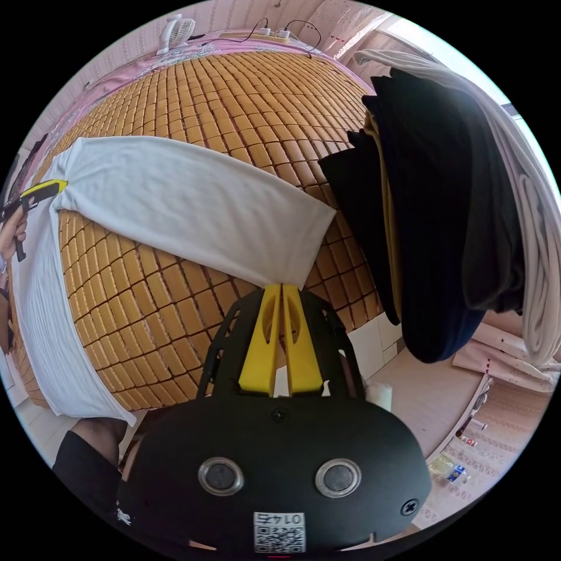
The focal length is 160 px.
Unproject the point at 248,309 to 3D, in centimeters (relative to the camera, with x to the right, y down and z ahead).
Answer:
(-2.0, 1.4, 9.3)

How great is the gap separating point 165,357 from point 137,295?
0.09m

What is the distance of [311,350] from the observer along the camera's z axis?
71mm

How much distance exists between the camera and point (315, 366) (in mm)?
64

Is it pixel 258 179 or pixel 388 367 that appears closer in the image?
pixel 258 179

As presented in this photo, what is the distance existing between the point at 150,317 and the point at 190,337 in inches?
2.33

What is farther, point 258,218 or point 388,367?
point 388,367

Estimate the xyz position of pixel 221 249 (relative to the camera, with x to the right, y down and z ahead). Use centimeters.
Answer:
(-6.7, -3.9, 17.2)

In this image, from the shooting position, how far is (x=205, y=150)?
0.519 ft

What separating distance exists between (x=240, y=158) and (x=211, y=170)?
0.04 m

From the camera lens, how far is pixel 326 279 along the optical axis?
0.643 feet

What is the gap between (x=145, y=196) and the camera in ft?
0.49

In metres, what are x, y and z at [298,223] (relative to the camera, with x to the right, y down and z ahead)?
(0.020, -0.072, 0.184)

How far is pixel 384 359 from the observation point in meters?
1.03

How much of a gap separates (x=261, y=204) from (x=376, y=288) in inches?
7.53

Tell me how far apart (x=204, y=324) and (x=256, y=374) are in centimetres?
14.0

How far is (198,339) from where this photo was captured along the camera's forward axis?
17.5 centimetres

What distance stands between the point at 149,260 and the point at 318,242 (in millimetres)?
206

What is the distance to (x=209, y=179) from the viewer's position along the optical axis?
0.16m

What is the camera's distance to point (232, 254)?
0.17 meters

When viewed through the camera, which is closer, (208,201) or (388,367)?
(208,201)
